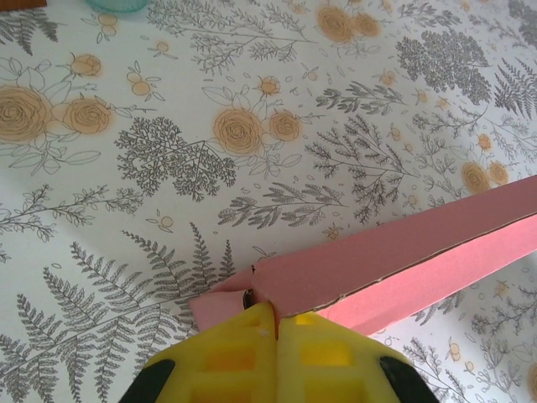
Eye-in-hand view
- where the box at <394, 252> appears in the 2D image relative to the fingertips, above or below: above
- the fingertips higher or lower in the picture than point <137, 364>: higher
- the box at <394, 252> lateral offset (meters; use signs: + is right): +0.04
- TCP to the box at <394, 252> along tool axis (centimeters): 3
